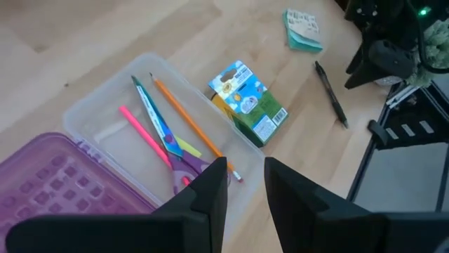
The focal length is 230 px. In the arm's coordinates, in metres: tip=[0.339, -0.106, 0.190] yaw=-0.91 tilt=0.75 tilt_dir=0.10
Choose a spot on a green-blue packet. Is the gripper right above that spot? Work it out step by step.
Green-blue packet: pixel (249, 99)
Going straight down, the gripper lands at: (165, 182)
Offset right in the picture ≈ 0.104 m
Offset up in the picture ≈ 0.116 m
Picture right, in the arm's axes = (cos(yaw), sin(yaw)) = (cos(-0.91), sin(-0.91)) = (0.614, -0.790)
Picture up, in the arm's axes = (-sin(yaw), cos(yaw)) = (0.790, 0.614)
Move = offset right * picture right + offset up * picture up = 0.104 * (0.614, -0.790) + 0.116 * (0.790, 0.614) = (0.155, -0.011) m
Goal = tip + move = (0.339, -0.106) + (0.155, -0.011) = (0.494, -0.117) m
Distance to move = sqrt(0.155^2 + (-0.011)^2) = 0.155 m
Lined up (within 0.02 m)? 0.155 >= 0.02, so no
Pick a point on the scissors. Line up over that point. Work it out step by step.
Scissors: pixel (169, 143)
Going straight down, the gripper lands at: (165, 182)
Offset right in the picture ≈ -0.002 m
Offset up in the picture ≈ 0.045 m
Picture right, in the arm's axes = (cos(yaw), sin(yaw)) = (cos(-0.91), sin(-0.91)) = (0.614, -0.790)
Picture up, in the arm's axes = (-sin(yaw), cos(yaw)) = (0.790, 0.614)
Move = offset right * picture right + offset up * picture up = -0.002 * (0.614, -0.790) + 0.045 * (0.790, 0.614) = (0.034, 0.029) m
Goal = tip + move = (0.339, -0.106) + (0.034, 0.029) = (0.373, -0.077) m
Distance to move = sqrt(0.034^2 + 0.029^2) = 0.045 m
Lined up before moving (within 0.02 m)? 0.045 >= 0.02, so no
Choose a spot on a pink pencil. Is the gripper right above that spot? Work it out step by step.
Pink pencil: pixel (144, 133)
Going straight down, the gripper lands at: (165, 182)
Offset right in the picture ≈ -0.030 m
Offset up in the picture ≈ 0.056 m
Picture right, in the arm's axes = (cos(yaw), sin(yaw)) = (cos(-0.91), sin(-0.91)) = (0.614, -0.790)
Picture up, in the arm's axes = (-sin(yaw), cos(yaw)) = (0.790, 0.614)
Move = offset right * picture right + offset up * picture up = -0.030 * (0.614, -0.790) + 0.056 * (0.790, 0.614) = (0.026, 0.058) m
Goal = tip + move = (0.339, -0.106) + (0.026, 0.058) = (0.365, -0.048) m
Distance to move = sqrt(0.026^2 + 0.058^2) = 0.064 m
Lined up (within 0.02 m)? 0.064 >= 0.02, so no
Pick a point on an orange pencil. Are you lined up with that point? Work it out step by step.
Orange pencil: pixel (186, 116)
Going straight down, the gripper lands at: (165, 182)
Offset right in the picture ≈ 0.021 m
Offset up in the picture ≈ 0.085 m
Picture right, in the arm's axes = (cos(yaw), sin(yaw)) = (cos(-0.91), sin(-0.91)) = (0.614, -0.790)
Picture up, in the arm's axes = (-sin(yaw), cos(yaw)) = (0.790, 0.614)
Move = offset right * picture right + offset up * picture up = 0.021 * (0.614, -0.790) + 0.085 * (0.790, 0.614) = (0.080, 0.036) m
Goal = tip + move = (0.339, -0.106) + (0.080, 0.036) = (0.419, -0.070) m
Distance to move = sqrt(0.080^2 + 0.036^2) = 0.088 m
Lined up (within 0.02 m)? 0.088 >= 0.02, so no
